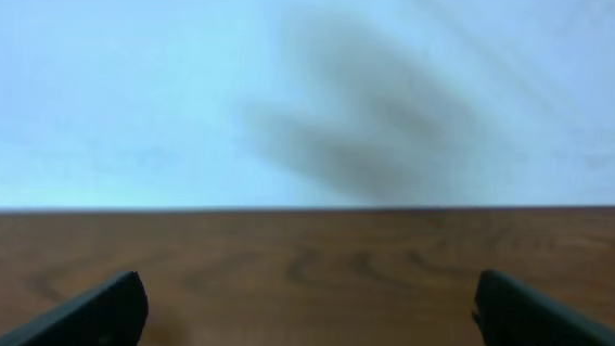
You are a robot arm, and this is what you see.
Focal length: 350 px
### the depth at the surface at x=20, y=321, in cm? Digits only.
44.2

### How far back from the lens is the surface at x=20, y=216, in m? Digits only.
0.520

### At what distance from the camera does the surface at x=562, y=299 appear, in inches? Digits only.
18.3

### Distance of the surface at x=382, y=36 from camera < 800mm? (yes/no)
yes

